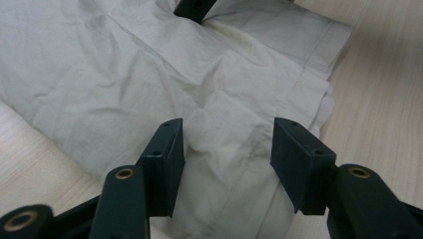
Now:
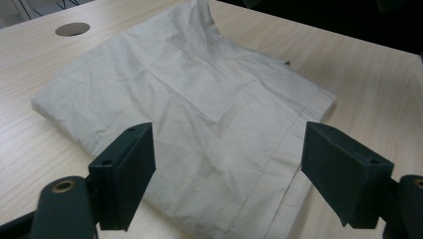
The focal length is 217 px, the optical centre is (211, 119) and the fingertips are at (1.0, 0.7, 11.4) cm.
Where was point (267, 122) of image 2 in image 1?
[263, 85]
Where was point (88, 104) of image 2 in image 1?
[23, 56]
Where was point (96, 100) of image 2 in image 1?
[34, 51]
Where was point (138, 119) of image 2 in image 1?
[92, 78]
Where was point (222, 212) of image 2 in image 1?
[204, 200]
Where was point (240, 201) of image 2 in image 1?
[228, 187]
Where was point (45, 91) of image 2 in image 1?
out of view
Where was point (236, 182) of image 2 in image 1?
[222, 164]
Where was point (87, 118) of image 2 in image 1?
[21, 75]
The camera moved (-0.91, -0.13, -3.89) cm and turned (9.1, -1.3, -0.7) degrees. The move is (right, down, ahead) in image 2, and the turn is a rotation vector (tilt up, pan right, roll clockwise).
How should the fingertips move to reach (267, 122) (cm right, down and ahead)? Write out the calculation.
Same point in image 1: (263, 85)
Lens distortion: small
Without the rotation = (263, 85) rotated by (-9.1, 1.3, 0.7) degrees = (268, 120)
Disparity in y = 120 - 122 = -2 px, too small to triangulate
Depth ≈ 19.0 cm
Right of the camera = (x - centre x) · depth / focal length = (267 - 211) · 19.0 / 217 = 4.9 cm
Down from the camera = (y - centre y) · depth / focal length = (122 - 119) · 19.0 / 217 = 0.3 cm
Offset = (right, down, depth) - fingertips = (4.9, 0.3, 19.0) - (1.0, 0.7, 11.4) = (3.9, -0.4, 7.6) cm
Would the fingertips close on that exact spot? no
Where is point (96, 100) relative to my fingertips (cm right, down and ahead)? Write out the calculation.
Same point in image 1: (34, 51)
Lens distortion: small
Without the rotation = (34, 51) rotated by (-9.1, 1.3, 0.7) degrees = (49, 86)
Disparity in x = 49 - 96 = -47 px
Pixels from centre = 49 - 211 = -162 px
Depth = (focal length · move right - pixels from centre · move ahead) / disparity = (217 · (-0.91) - (-162) · (-3.89)) / (-47) = (-197.47 - 630.18) / (-47) = -827.65 / (-47) = 17.6 cm
Right of the camera = (x - centre x) · depth / focal length = (96 - 211) · 17.6 / 217 = -9.3 cm
Down from the camera = (y - centre y) · depth / focal length = (100 - 119) · 17.6 / 217 = -1.5 cm
Offset = (right, down, depth) - fingertips = (-9.3, -1.5, 17.6) - (1.0, 0.7, 11.4) = (-10.3, -2.2, 6.2) cm
Would the fingertips close on that exact spot? no
